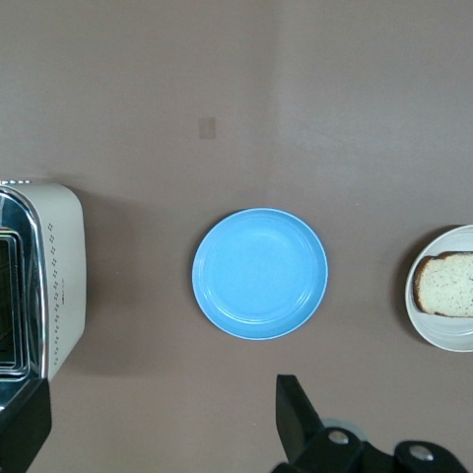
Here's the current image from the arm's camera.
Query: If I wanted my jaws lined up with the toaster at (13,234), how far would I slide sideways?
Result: 6.6 in to the left
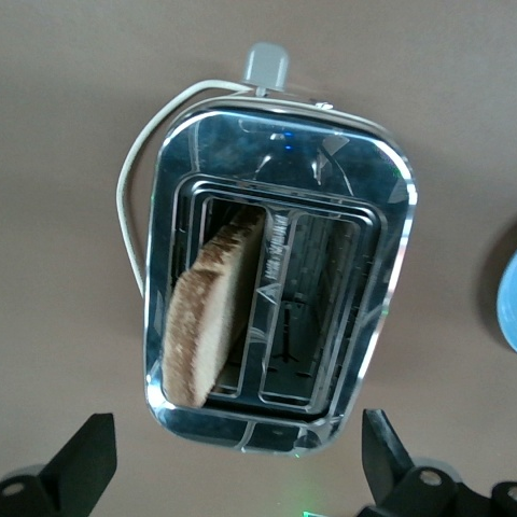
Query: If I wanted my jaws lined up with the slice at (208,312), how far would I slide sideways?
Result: 0.9 in to the left
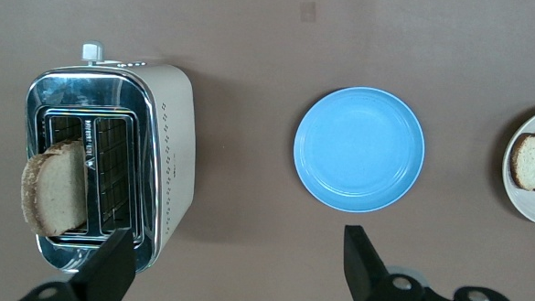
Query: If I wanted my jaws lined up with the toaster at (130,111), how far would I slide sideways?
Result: 5.4 in to the left
